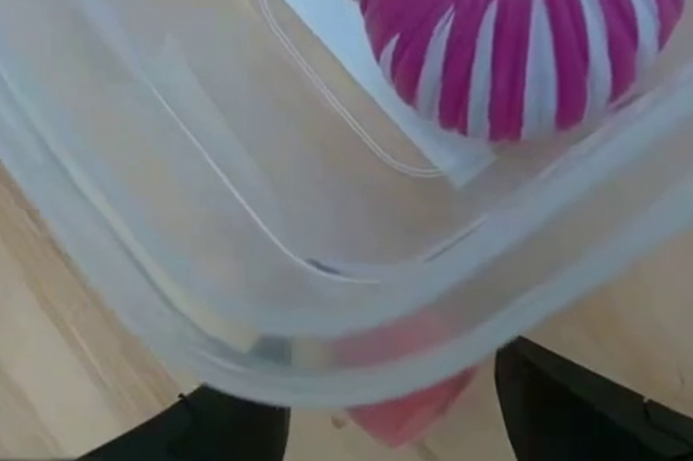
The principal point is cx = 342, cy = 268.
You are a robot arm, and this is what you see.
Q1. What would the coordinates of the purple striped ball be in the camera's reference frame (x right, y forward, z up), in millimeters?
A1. (27, 82, 34)

